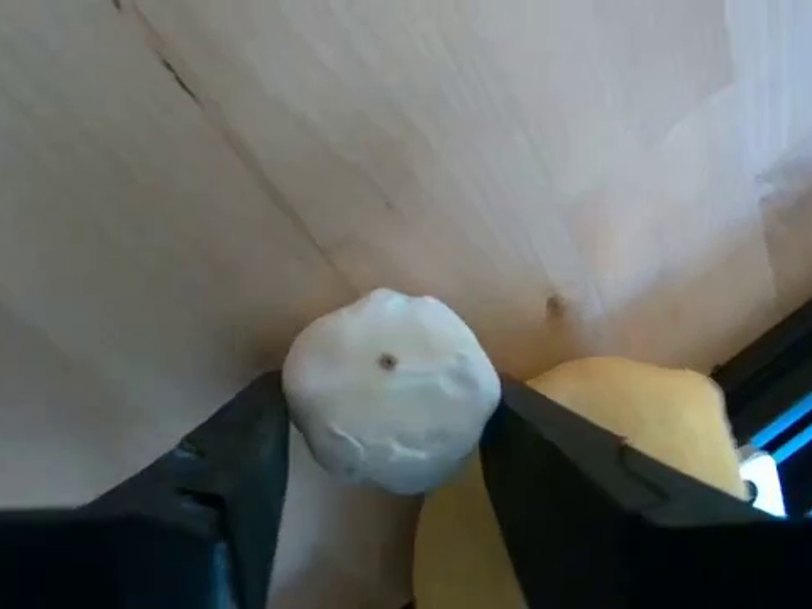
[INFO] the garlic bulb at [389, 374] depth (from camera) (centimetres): 9
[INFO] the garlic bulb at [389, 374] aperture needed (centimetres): 3
